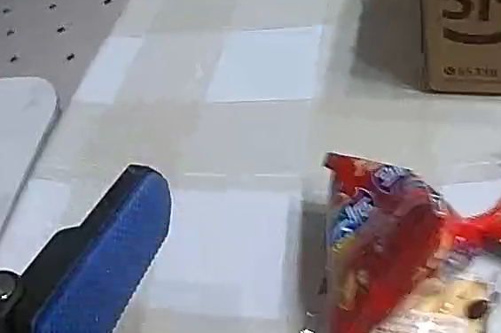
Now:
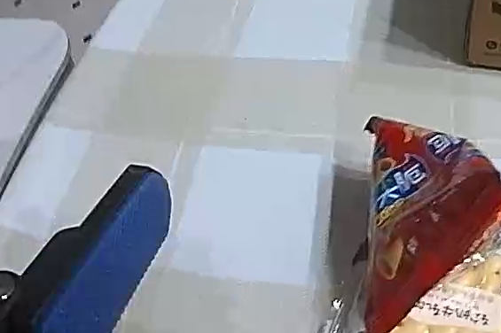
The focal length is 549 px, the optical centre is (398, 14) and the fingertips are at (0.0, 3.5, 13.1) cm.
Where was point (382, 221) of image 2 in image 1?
[337, 255]
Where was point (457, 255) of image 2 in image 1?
[404, 284]
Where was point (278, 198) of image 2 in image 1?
[249, 236]
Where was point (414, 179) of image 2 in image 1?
[363, 212]
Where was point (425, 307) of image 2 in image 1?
out of view
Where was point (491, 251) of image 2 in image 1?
[452, 275]
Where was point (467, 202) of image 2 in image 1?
[407, 233]
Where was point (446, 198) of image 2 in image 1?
[388, 231]
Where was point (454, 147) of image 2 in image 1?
[399, 179]
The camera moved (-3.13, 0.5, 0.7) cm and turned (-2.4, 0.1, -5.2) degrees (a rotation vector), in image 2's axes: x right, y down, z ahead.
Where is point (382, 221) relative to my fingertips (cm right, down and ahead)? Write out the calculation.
Match in image 1: (337, 255)
Lens distortion: too large to triangulate
Estimated depth ≈ 22.8 cm
Right of the camera ≈ -0.7 cm
Down from the camera ≈ 9.1 cm
From the fingertips = (right, down, depth) - fingertips = (-0.7, 9.1, 22.8) - (0.0, 3.5, 13.1) = (-0.7, 5.6, 9.7) cm
Between the fingers? no
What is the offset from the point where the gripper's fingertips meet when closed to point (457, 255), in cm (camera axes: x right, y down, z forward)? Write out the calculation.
Match in image 1: (404, 284)
Lens distortion: too large to triangulate
Estimated depth ≈ 20.0 cm
Right of the camera ≈ 2.3 cm
Down from the camera ≈ 9.5 cm
From the fingertips = (right, down, depth) - fingertips = (2.3, 9.5, 20.0) - (0.0, 3.5, 13.1) = (2.3, 6.0, 6.9) cm
Between the fingers? no
